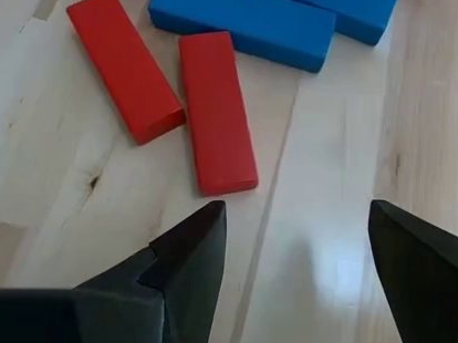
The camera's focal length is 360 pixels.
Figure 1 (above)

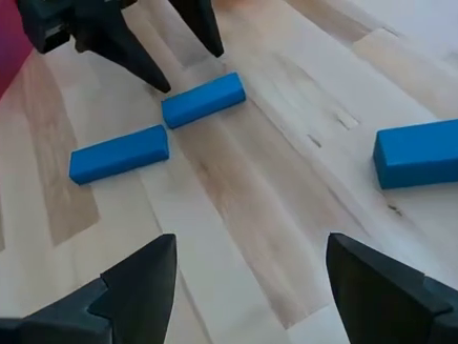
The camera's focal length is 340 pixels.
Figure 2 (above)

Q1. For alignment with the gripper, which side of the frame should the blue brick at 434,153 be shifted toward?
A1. left

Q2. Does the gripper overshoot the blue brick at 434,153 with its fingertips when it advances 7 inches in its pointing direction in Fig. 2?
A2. yes

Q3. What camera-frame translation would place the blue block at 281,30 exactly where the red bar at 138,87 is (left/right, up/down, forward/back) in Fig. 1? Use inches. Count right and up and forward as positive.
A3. -2.5, -1.2, -0.7

